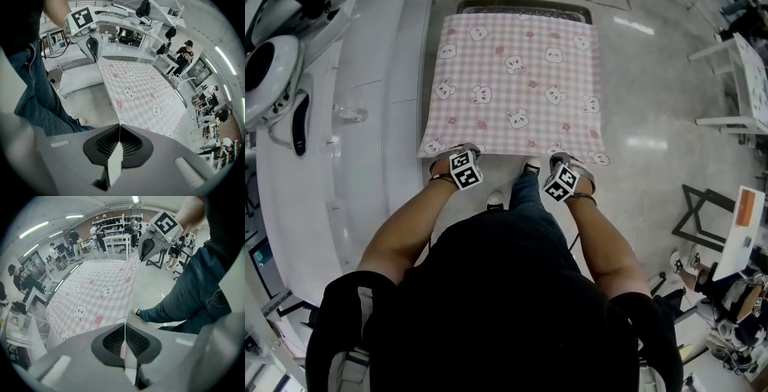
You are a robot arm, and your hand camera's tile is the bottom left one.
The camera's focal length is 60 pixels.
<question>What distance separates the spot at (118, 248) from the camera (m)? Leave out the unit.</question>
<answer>2.720</answer>
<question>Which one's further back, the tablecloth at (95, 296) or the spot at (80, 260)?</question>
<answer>spot at (80, 260)</answer>
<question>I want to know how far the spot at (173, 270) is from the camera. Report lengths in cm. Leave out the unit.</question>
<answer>146.3</answer>
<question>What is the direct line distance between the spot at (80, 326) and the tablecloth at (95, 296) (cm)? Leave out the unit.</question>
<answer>17.0</answer>
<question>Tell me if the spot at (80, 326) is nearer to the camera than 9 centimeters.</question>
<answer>No</answer>
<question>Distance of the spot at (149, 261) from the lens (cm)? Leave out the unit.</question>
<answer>165.7</answer>
